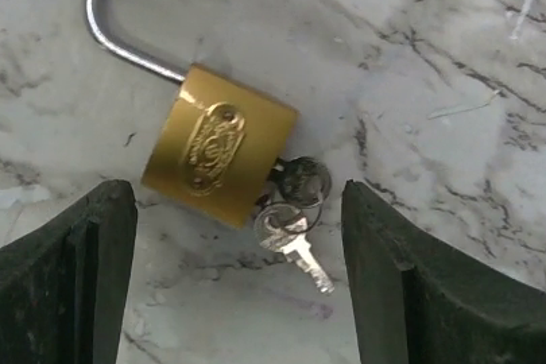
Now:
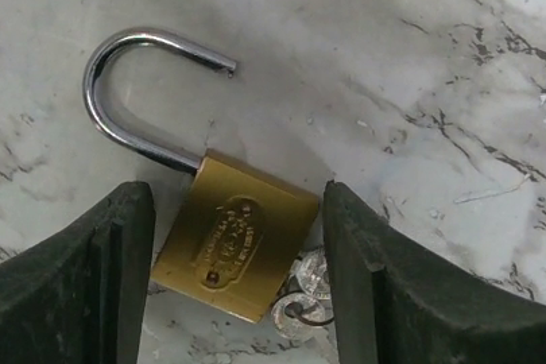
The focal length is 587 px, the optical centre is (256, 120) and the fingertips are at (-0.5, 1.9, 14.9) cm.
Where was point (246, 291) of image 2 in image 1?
[229, 195]
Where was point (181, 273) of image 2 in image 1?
[168, 177]
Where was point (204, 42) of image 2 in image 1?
out of view
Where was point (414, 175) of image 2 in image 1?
[389, 91]
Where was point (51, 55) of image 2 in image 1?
out of view
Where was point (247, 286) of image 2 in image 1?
[230, 190]
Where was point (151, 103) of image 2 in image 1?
[145, 20]
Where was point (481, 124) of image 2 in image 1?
[451, 40]
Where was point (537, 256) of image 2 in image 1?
[509, 172]
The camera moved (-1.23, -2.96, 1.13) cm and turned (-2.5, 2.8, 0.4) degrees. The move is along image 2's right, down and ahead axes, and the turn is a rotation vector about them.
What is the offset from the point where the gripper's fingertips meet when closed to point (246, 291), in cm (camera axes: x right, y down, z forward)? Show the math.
In image 1: (229, 195)
Lens distortion: small
Corrected for the turn = (229, 195) rotated by (2.5, -2.8, -0.4) degrees = (201, 170)
Shift in y = 170 - 291 = -121 px
Pixels from centre = 170 - 120 = 50 px
Depth = (focal length * move down - pixels from centre * move ahead) / shift = (587 * (-2.96) - 50 * 1.13) / (-121) = (-1737.52 - 56.5) / (-121) = -1794.02 / (-121) = 14.8 cm
Right of the camera = (x - centre x) * depth / focal length = (246 - 256) * 14.8 / 587 = -0.3 cm
Down from the camera = (y - centre y) * depth / focal length = (291 - 120) * 14.8 / 587 = 4.3 cm
From the fingertips = (right, down, depth) - fingertips = (-0.3, 4.3, 14.8) - (-0.5, 1.9, 14.9) = (0.2, 2.4, -0.1) cm
Would the fingertips close on that exact spot? maybe
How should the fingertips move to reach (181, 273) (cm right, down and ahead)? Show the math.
In image 1: (168, 177)
Lens distortion: small
Corrected for the turn = (168, 177) rotated by (2.5, -2.8, -0.4) degrees = (139, 152)
Shift in y = 152 - 273 = -121 px
Pixels from centre = 152 - 120 = 32 px
Depth = (focal length * move down - pixels from centre * move ahead) / shift = (587 * (-2.96) - 32 * 1.13) / (-121) = (-1737.52 - 36.16) / (-121) = -1773.68 / (-121) = 14.7 cm
Right of the camera = (x - centre x) * depth / focal length = (181 - 256) * 14.7 / 587 = -1.9 cm
Down from the camera = (y - centre y) * depth / focal length = (273 - 120) * 14.7 / 587 = 3.8 cm
From the fingertips = (right, down, depth) - fingertips = (-1.9, 3.8, 14.7) - (-0.5, 1.9, 14.9) = (-1.4, 1.9, -0.2) cm
Would the fingertips close on that exact spot? maybe
